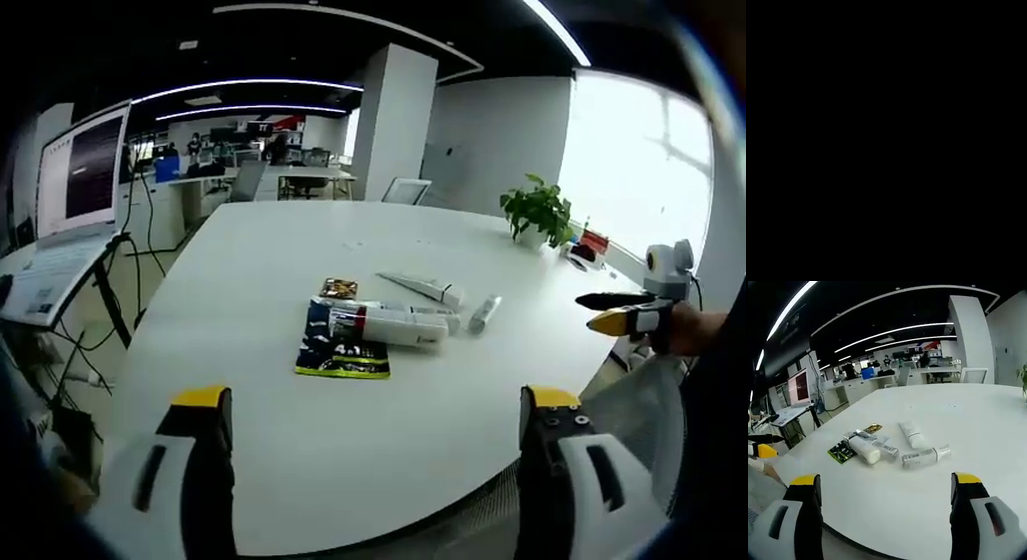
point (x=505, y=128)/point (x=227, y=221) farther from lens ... point (x=505, y=128)
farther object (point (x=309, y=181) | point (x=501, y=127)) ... point (x=309, y=181)
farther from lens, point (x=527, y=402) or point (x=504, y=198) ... point (x=504, y=198)
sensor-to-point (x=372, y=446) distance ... 0.204 metres
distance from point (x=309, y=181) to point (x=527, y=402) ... 3.421 metres
